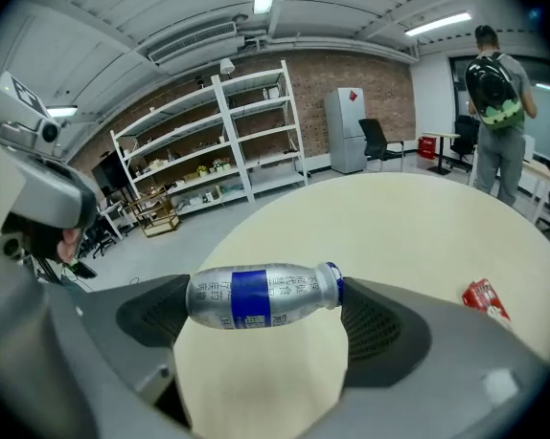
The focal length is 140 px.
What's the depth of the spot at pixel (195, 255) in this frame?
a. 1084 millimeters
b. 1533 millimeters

b. 1533 millimeters

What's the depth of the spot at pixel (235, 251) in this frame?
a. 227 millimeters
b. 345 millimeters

b. 345 millimeters

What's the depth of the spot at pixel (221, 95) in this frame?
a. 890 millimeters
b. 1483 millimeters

b. 1483 millimeters

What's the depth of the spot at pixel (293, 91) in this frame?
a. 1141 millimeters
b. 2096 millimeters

b. 2096 millimeters

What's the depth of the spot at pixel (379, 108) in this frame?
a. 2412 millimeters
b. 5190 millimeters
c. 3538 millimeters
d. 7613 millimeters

a. 2412 millimeters

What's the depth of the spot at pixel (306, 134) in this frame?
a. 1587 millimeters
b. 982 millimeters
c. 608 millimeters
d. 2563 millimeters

d. 2563 millimeters

